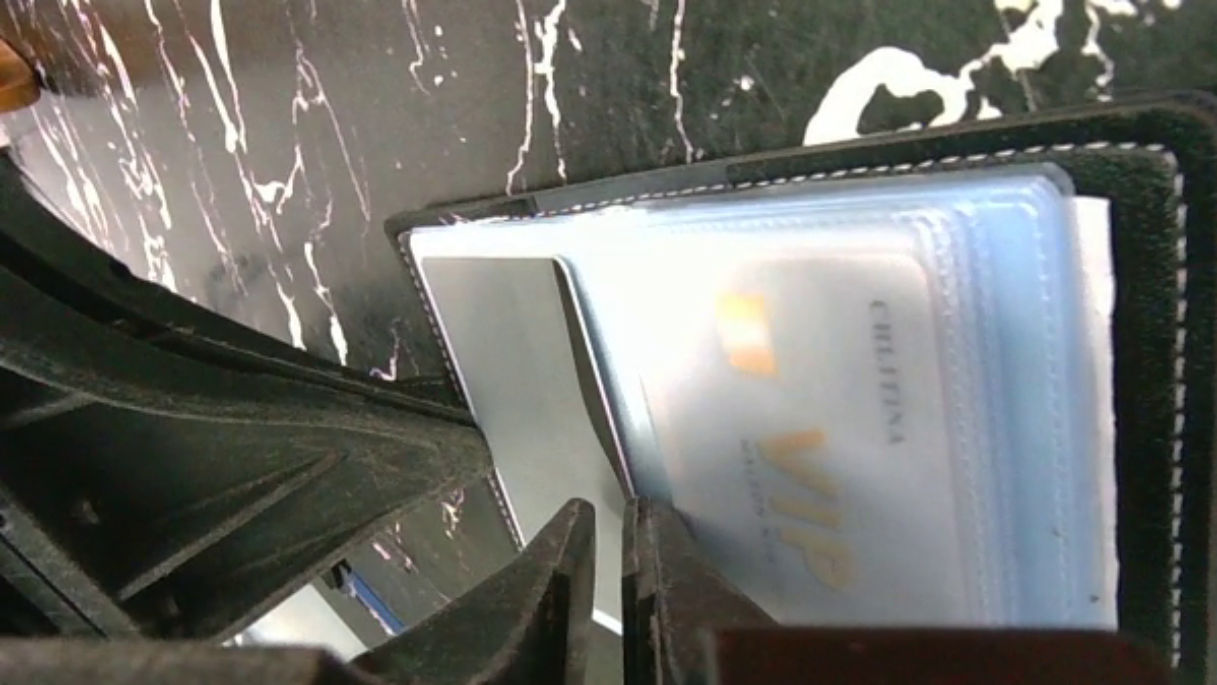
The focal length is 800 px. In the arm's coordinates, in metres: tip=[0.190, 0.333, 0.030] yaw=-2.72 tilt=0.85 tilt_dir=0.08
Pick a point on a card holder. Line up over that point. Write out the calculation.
Card holder: pixel (1199, 393)
Going straight down, the gripper lands at: (629, 499)
Gap right in the image ≈ 0.075 m
Gap up in the image ≈ 0.058 m
Image right, in the arm's axes = (cos(yaw), sin(yaw)) = (cos(-2.72), sin(-2.72)) = (-0.912, -0.409)
Image up, in the arm's axes = (-sin(yaw), cos(yaw)) = (0.409, -0.912)
Move = gap right × image right + gap up × image up = 0.075 × (-0.912, -0.409) + 0.058 × (0.409, -0.912) = (-0.045, -0.084) m
New position = tip + move = (0.190, 0.333) + (-0.045, -0.084) = (0.145, 0.249) m
Distance to move = √((-0.045)² + (-0.084)²) = 0.095 m
Already lined up (within 0.02 m)? 0.095 ≥ 0.02, so no
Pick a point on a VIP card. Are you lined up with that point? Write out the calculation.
VIP card: pixel (811, 456)
Going straight down, the gripper lands at: (629, 499)
Gap right in the image ≈ 0.038 m
Gap up in the image ≈ 0.034 m
Image right, in the arm's axes = (cos(yaw), sin(yaw)) = (cos(-2.72), sin(-2.72)) = (-0.912, -0.409)
Image up, in the arm's axes = (-sin(yaw), cos(yaw)) = (0.409, -0.912)
Move = gap right × image right + gap up × image up = 0.038 × (-0.912, -0.409) + 0.034 × (0.409, -0.912) = (-0.021, -0.047) m
New position = tip + move = (0.190, 0.333) + (-0.021, -0.047) = (0.169, 0.286) m
Distance to move = √((-0.021)² + (-0.047)²) = 0.051 m
Lined up (within 0.02 m)? 0.051 ≥ 0.02, so no
